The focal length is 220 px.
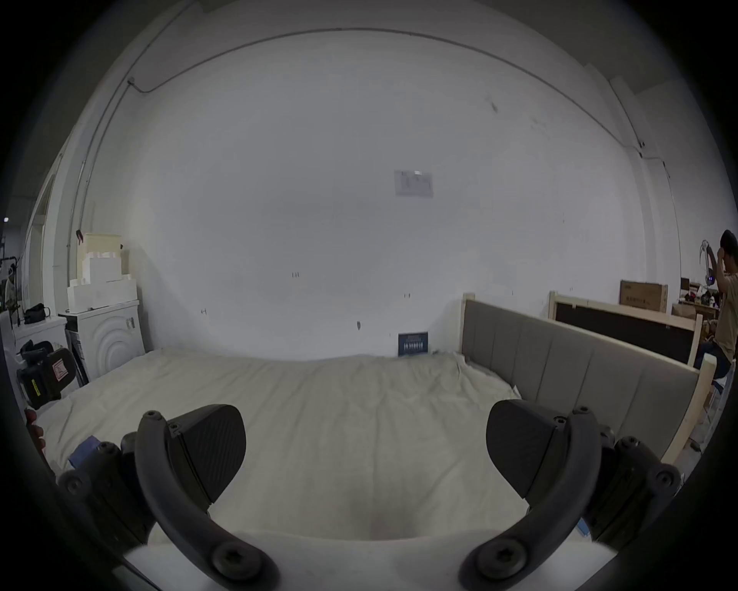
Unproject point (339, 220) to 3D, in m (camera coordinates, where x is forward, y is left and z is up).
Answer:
(1.129, 0.163, 0.408)

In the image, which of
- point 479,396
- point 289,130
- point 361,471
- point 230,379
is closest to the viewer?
point 361,471

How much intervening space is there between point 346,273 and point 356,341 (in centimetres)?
38.0

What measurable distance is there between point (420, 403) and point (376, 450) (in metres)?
0.259

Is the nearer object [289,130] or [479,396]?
[479,396]

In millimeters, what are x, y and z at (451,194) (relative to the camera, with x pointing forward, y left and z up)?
(1150, -486, 600)

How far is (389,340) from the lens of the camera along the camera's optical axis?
121.4 cm

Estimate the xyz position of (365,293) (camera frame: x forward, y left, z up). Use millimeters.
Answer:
(1179, 22, 13)

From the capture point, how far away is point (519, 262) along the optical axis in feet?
4.020

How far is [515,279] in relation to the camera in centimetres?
123.6

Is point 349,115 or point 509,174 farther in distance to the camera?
point 509,174

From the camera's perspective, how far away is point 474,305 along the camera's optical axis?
102.6 cm

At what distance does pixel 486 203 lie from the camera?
1168 millimetres

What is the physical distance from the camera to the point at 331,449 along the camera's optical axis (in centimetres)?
48.9

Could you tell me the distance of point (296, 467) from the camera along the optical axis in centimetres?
41.3

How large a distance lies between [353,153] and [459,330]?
1.215 meters

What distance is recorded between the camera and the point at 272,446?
474 millimetres

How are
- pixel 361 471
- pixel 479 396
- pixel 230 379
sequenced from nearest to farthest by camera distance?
pixel 361 471 → pixel 479 396 → pixel 230 379

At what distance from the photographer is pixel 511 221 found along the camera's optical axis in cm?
118.9

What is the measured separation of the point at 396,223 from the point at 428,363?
2.491ft

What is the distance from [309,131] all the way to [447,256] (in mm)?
1128

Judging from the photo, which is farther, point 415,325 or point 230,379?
point 415,325

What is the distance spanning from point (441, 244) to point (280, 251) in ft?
2.946
